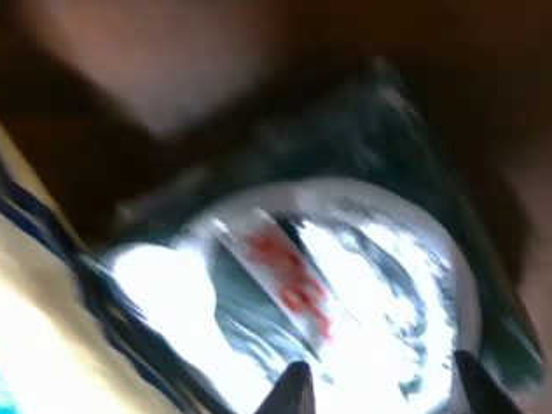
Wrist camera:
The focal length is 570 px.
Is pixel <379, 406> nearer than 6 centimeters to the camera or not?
no
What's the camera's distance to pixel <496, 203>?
11.0 centimeters
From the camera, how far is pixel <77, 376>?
10.6 centimeters
